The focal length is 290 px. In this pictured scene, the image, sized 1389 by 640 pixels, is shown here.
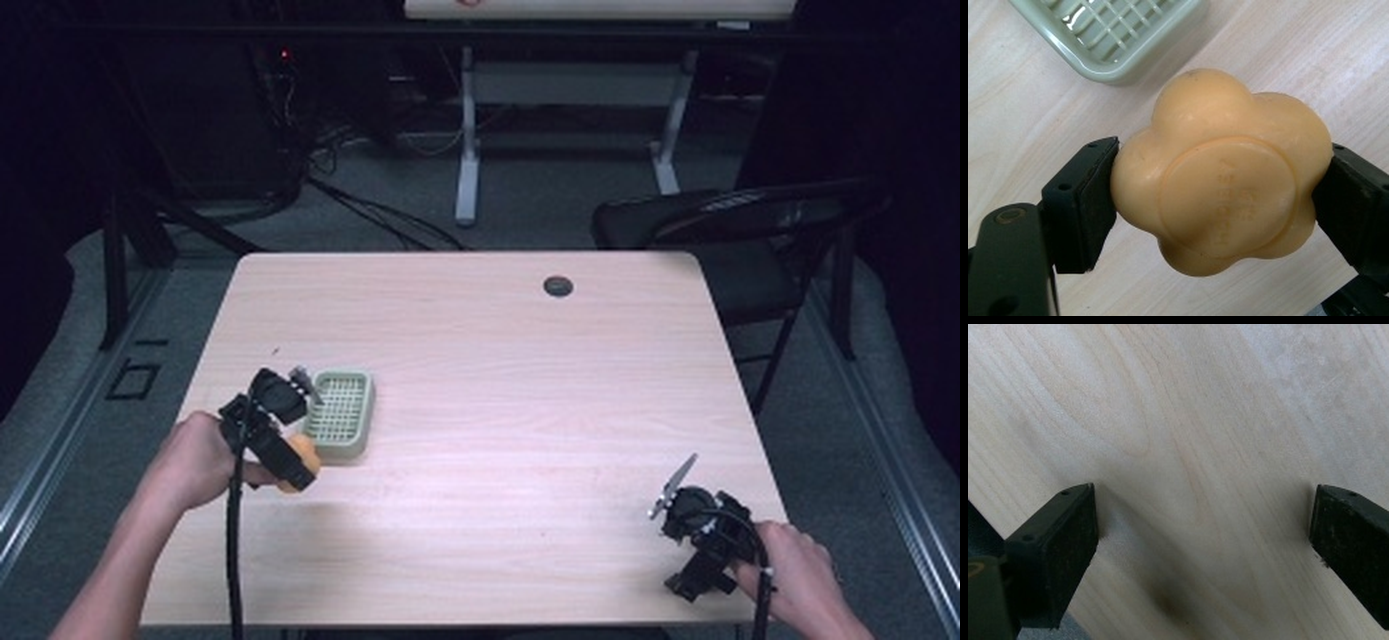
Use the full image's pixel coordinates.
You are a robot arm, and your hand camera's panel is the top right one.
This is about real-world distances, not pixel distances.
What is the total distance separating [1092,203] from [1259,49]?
0.455 feet

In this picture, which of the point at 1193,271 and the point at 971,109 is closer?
the point at 1193,271

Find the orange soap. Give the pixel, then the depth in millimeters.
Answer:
(1219, 173), 74 millimeters

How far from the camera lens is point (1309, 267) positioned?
0.199 metres

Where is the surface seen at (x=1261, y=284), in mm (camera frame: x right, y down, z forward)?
(61, 92, 204)

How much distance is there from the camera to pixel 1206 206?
77 mm

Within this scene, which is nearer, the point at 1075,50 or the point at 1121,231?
the point at 1075,50

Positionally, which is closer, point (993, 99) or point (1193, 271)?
point (1193, 271)

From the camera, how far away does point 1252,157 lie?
0.238 feet

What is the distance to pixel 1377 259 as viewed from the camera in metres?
0.071

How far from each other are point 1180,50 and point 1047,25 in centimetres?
7.1

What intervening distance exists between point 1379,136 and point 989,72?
0.811 feet

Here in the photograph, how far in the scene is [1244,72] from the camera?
171 millimetres

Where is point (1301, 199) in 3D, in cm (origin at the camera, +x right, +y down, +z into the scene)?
(3.6, 1.2, 8.3)

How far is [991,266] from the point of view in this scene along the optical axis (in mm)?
56

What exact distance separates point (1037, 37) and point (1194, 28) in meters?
0.094

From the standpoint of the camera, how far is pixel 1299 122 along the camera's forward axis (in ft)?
0.250

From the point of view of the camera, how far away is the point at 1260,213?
78 mm
